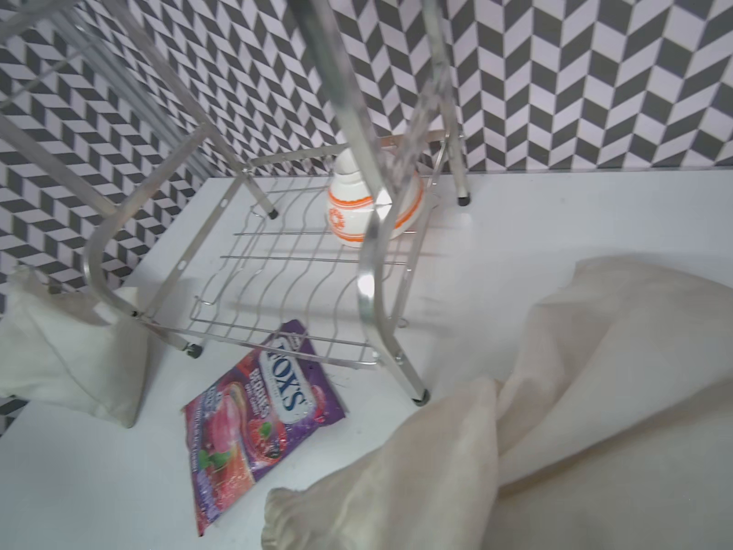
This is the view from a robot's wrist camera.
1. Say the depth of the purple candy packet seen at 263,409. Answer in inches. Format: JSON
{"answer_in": 11.8}
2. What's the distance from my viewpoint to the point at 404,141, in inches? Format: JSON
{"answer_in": 8.5}
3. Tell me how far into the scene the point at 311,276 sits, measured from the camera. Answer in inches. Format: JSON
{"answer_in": 15.6}
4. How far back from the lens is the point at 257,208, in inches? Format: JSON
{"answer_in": 21.1}
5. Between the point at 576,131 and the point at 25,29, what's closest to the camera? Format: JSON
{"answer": "point at 576,131"}
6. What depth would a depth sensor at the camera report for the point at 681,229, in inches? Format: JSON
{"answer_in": 11.1}
